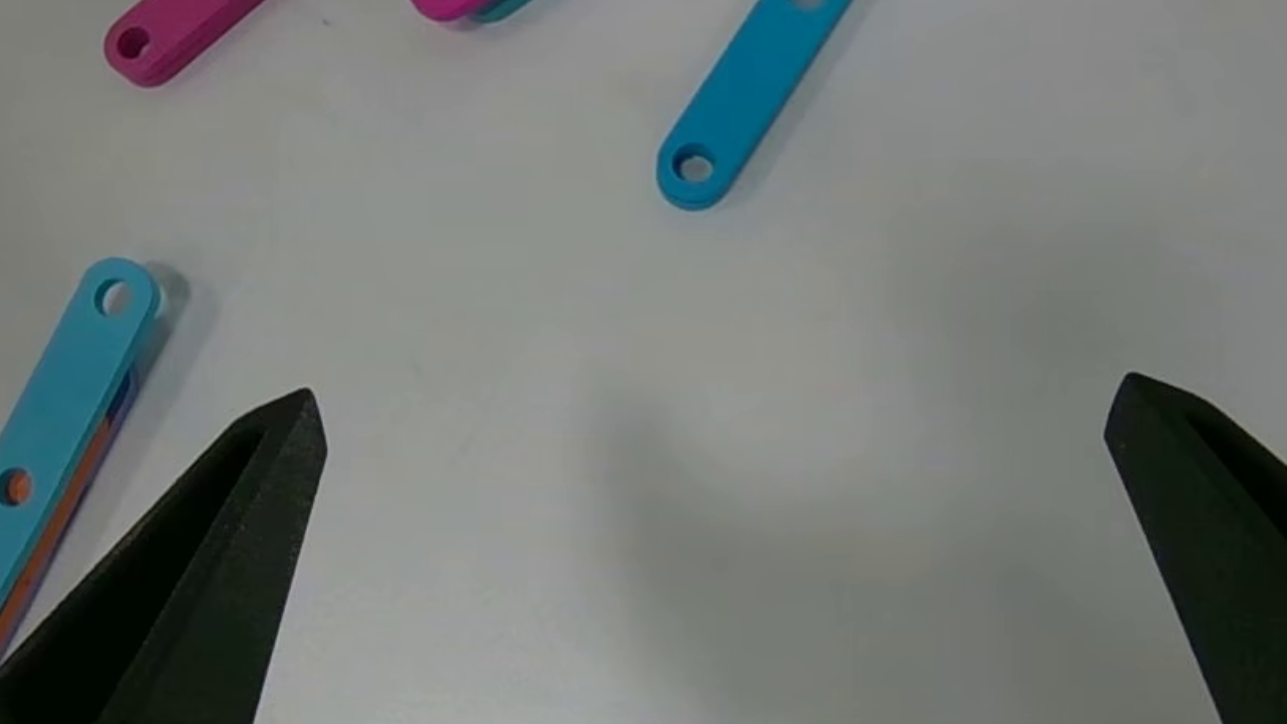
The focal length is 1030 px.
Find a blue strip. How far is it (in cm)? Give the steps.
Position in the image: (788, 29)
Endpoints: (753, 10), (818, 52)
Size in pixels = √((818 - 753)² + (52 - 10)²) = 77 px
True size ≈ 1.8 cm
Distance from the camera = focal length × true size / size in pixels = 1030 × 1.8 / 77 = 24.1 cm
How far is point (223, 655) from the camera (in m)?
0.094
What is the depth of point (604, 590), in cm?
22.8
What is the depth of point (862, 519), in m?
0.224
